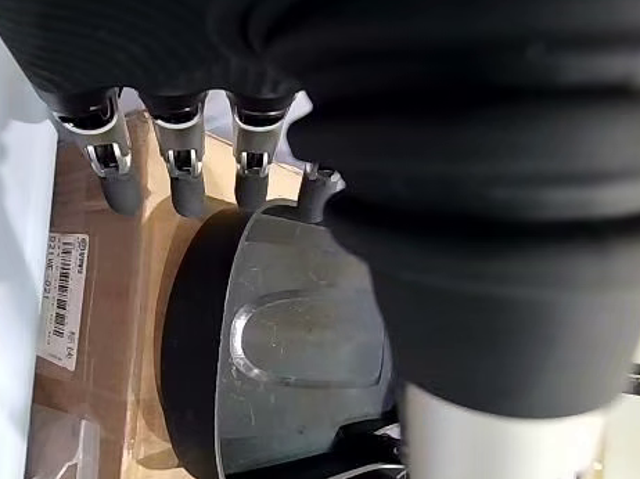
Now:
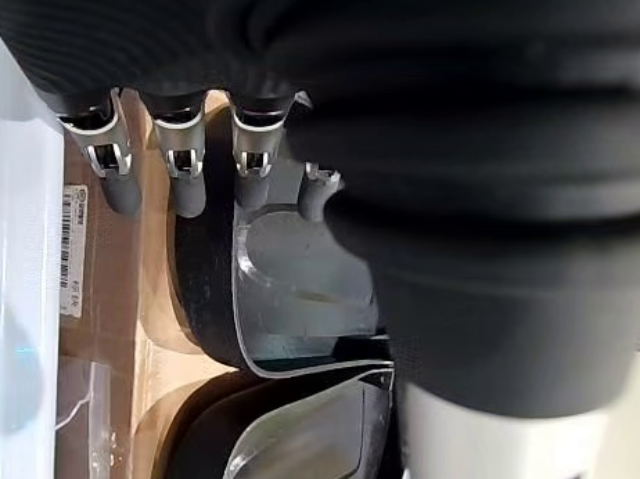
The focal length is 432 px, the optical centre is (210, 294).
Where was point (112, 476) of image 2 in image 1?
out of view
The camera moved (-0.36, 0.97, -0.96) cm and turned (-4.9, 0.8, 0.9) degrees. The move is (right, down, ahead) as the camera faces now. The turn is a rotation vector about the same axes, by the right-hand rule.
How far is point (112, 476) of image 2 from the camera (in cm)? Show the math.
Match in image 1: out of view, so can't triangulate
Depth by eye ≈ 23.1 cm
